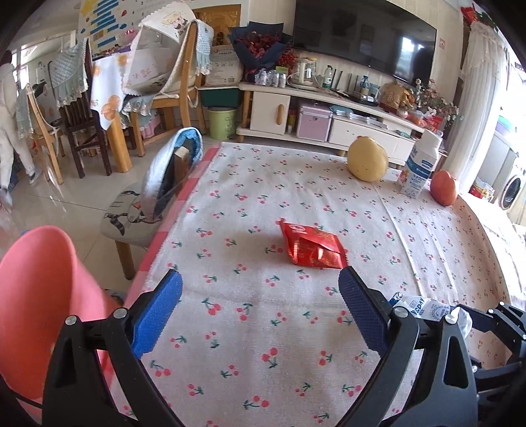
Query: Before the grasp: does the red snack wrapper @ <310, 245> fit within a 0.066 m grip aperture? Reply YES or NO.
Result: YES.
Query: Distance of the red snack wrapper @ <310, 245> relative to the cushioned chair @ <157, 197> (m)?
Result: 0.280 m.
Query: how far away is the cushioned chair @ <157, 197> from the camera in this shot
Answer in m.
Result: 0.332 m.
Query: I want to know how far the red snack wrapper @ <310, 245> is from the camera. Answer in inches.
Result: 7.6 in.
